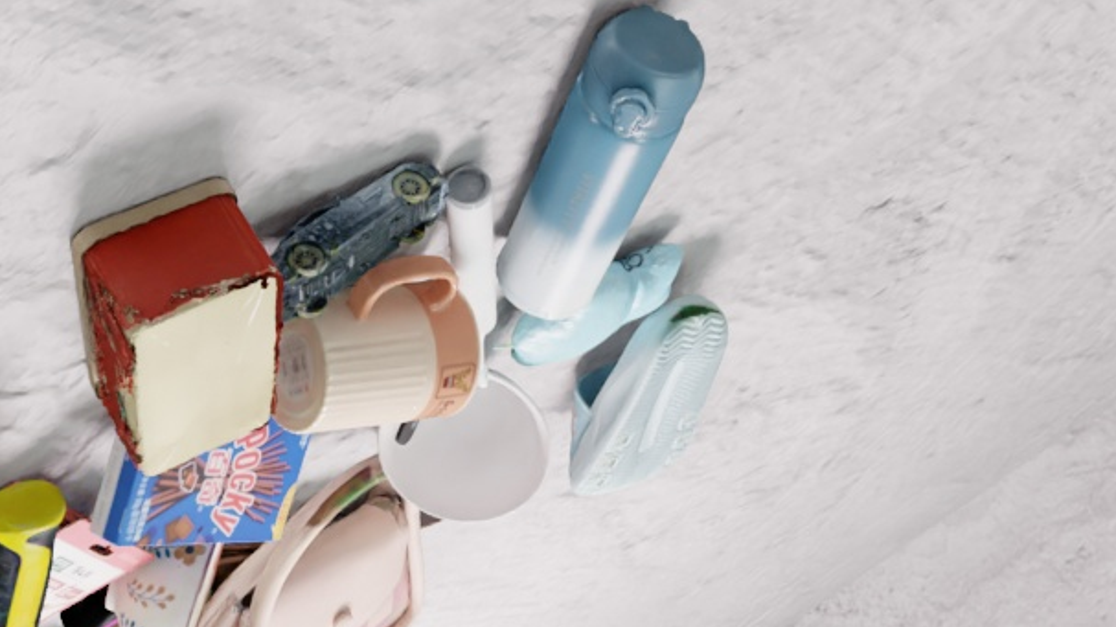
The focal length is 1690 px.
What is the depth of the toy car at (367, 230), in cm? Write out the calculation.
Edges: (282, 290), (443, 177)
Real size across the line of sight ≈ 10.4 cm
Size in the image = √((443 - 282)² + (290 - 177)²) = 197 px
Distance from the camera = focal length × real size / size in the image = 1690 × 10.4 / 197 = 89.2 cm
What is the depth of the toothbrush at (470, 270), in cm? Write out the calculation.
Edges: (468, 165), (482, 380)
Real size across the line of sight ≈ 13.0 cm
Size in the image = √((482 - 468)² + (380 - 165)²) = 215 px
Distance from the camera = focal length × real size / size in the image = 1690 × 13.0 / 215 = 102.2 cm
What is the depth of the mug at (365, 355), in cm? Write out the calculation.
Edges: (277, 353), (483, 351)
Real size across the line of sight ≈ 11.7 cm
Size in the image = √((483 - 277)² + (353 - 351)²) = 206 px
Distance from the camera = focal length × real size / size in the image = 1690 × 11.7 / 206 = 96.0 cm
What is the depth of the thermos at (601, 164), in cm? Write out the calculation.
Edges: (669, 15), (532, 315)
Real size across the line of sight ≈ 18.4 cm
Size in the image = √((669 - 532)² + (315 - 15)²) = 330 px
Distance from the camera = focal length × real size / size in the image = 1690 × 18.4 / 330 = 94.2 cm
